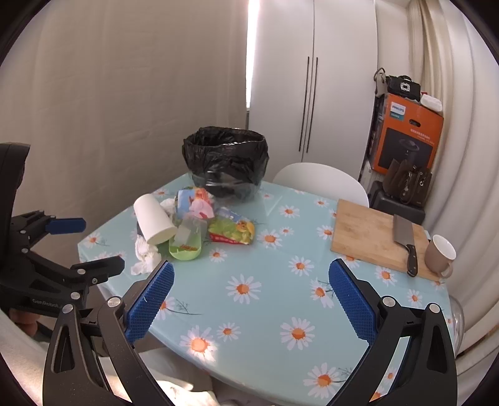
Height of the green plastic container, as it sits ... 4.7 centimeters
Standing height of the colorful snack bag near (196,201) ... 10.8 centimeters
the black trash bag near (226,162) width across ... 23.5 centimeters
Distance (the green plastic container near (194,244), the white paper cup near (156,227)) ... 8.6 centimeters
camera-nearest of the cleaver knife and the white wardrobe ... the cleaver knife
